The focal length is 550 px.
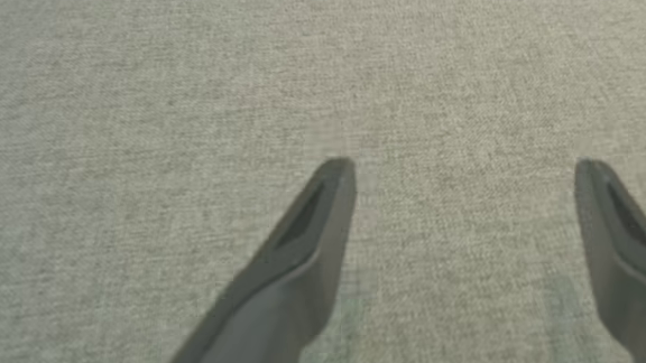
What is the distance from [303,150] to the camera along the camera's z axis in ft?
0.49

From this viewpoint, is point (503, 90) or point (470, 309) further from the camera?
point (503, 90)

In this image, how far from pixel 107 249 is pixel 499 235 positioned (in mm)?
89

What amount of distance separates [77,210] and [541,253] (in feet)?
0.36

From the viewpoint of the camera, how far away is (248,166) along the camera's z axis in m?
0.15

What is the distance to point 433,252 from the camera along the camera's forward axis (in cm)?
12.4

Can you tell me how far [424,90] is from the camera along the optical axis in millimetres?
158

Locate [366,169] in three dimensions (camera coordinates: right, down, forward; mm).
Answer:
(11, -3, 142)

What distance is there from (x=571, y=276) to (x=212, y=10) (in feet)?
0.48

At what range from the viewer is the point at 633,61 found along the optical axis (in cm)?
15.8

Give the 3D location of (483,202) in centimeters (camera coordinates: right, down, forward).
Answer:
(3.9, 0.5, 13.1)

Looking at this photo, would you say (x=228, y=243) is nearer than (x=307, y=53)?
Yes

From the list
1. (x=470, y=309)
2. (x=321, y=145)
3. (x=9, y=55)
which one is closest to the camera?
(x=470, y=309)

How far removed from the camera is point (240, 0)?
20.0 cm

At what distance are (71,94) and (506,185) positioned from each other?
0.413 feet

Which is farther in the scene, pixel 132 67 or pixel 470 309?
pixel 132 67

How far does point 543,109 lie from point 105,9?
15.1cm

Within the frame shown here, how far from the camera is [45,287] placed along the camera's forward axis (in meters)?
0.13

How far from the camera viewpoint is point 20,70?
18.4 cm

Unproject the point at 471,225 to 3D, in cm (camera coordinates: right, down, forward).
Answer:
(3.5, 1.1, 12.7)

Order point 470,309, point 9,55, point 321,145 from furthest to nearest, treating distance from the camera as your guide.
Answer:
point 9,55 → point 321,145 → point 470,309

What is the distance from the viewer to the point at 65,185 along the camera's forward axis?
0.493 ft

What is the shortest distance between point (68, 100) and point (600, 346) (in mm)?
154
